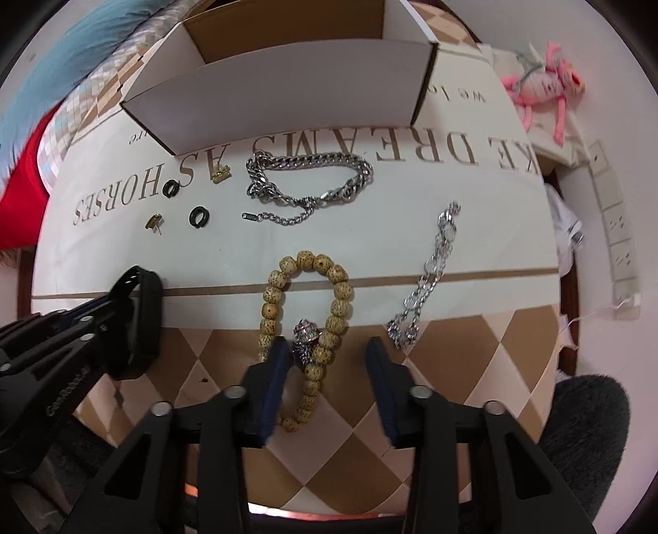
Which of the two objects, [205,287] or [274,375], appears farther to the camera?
[205,287]

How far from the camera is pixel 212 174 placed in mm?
149

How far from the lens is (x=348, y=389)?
0.415 ft

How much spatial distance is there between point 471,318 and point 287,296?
10.4 centimetres

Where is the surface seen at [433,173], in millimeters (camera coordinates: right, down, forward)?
(66, -66, 138)

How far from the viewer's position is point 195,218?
0.146m

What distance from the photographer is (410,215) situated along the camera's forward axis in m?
0.136

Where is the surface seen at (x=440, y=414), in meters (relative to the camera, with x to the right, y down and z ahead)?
(0.033, 0.040, 0.062)

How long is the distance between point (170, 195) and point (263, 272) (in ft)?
0.313

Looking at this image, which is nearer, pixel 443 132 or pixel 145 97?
pixel 145 97

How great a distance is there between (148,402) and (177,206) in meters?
0.142

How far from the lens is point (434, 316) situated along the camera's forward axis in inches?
5.03

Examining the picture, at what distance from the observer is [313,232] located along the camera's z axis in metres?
0.138

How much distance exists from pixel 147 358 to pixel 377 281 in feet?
0.474

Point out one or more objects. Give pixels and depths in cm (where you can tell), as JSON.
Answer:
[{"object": "tan bead bracelet", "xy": [272, 300]}, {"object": "thin silver bracelet", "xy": [432, 271]}, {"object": "pink plush toy", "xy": [543, 90]}, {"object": "power strip", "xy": [617, 230]}, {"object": "open white cardboard box", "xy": [288, 95], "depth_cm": 11.4}, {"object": "heavy silver chain bracelet", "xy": [313, 177]}]

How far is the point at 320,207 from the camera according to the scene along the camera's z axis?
5.52 inches

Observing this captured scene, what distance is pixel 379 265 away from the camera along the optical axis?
0.438ft

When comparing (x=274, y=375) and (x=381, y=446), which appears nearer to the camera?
(x=274, y=375)
